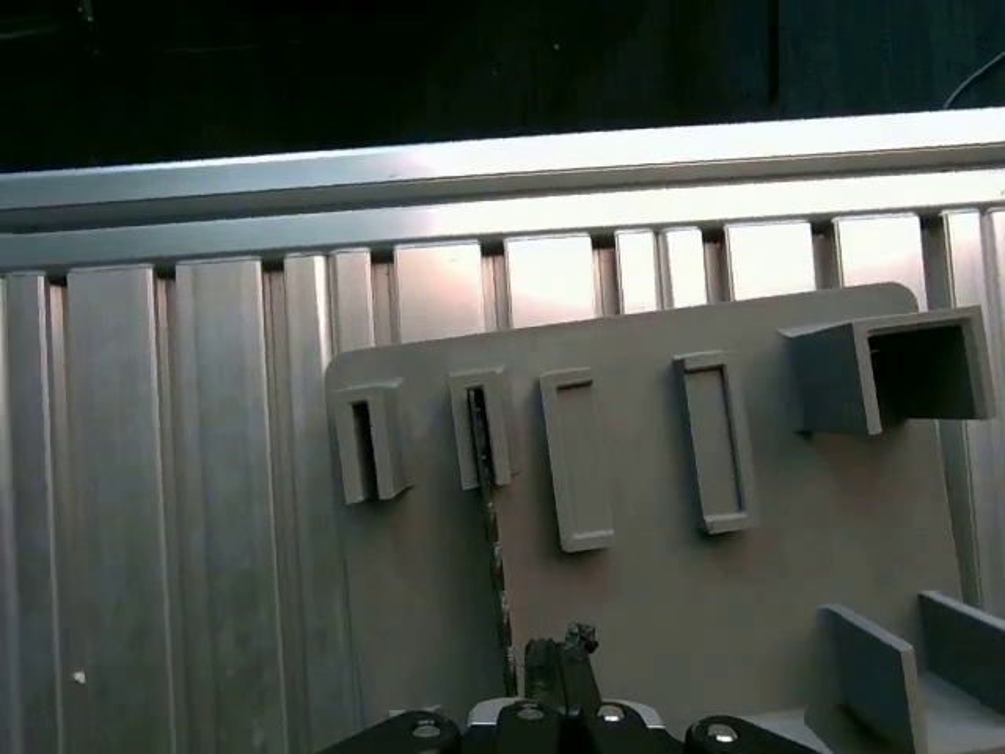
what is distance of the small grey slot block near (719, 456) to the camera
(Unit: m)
0.203
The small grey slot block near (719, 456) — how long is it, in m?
0.058
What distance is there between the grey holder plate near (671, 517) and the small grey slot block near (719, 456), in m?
0.027
